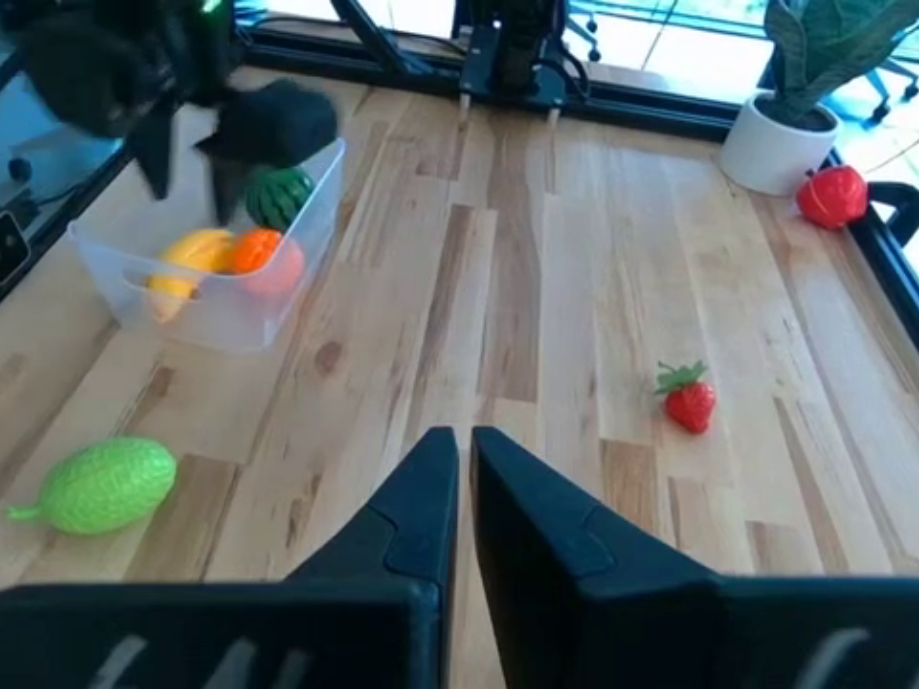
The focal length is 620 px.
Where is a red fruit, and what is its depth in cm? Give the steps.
Position in the image: (829, 198)
Endpoints: (818, 172), (847, 221)
Span in the image = sqrt((847 - 818)**2 + (221 - 172)**2) = 57 px
Actual span ~ 5.7 cm
Depth = focal length * actual span / span in the image = 620 * 5.7 / 57 = 62.0 cm
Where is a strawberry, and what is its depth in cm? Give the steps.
Position in the image: (690, 402)
Endpoints: (686, 368), (686, 427)
Span in the image = 427 - 368 = 59 px
Actual span ~ 4.2 cm
Depth = focal length * actual span / span in the image = 620 * 4.2 / 59 = 44.1 cm
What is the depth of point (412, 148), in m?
0.66
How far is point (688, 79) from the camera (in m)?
0.82
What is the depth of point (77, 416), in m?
0.40
